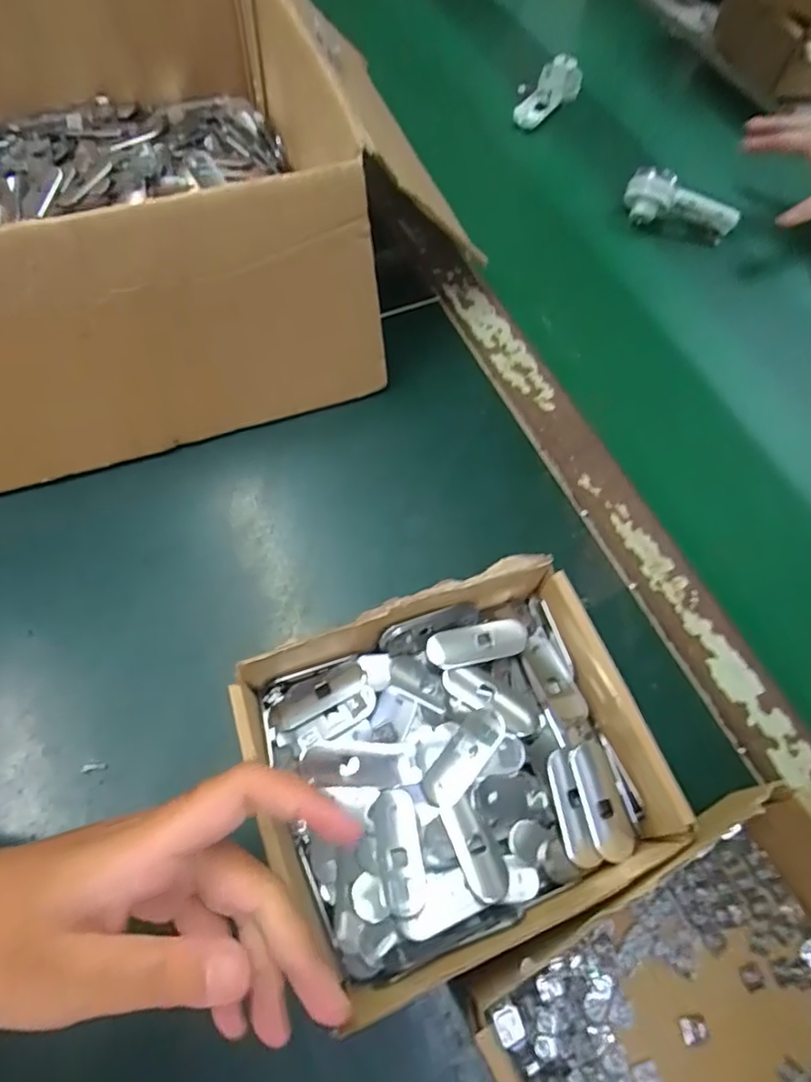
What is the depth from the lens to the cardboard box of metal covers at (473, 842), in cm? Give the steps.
Opposite edges: (267, 861), (624, 682)
Physical span across the line of sight ≈ 18.6 cm
Span in the image = √((624 − 267)² + (861 − 682)²) = 399 px
Focal length ≈ 610 px
Distance from the camera = focal length × physical span / span in the image = 610 × 18.6 / 399 = 28.4 cm
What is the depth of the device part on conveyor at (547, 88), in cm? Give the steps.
Opposite edges: (575, 58), (522, 130)
Physical span across the line of sight ≈ 8.6 cm
Span in the image = √((575 − 522)² + (130 − 58)²) = 89 px
Distance from the camera = focal length × physical span / span in the image = 610 × 8.6 / 89 = 58.9 cm
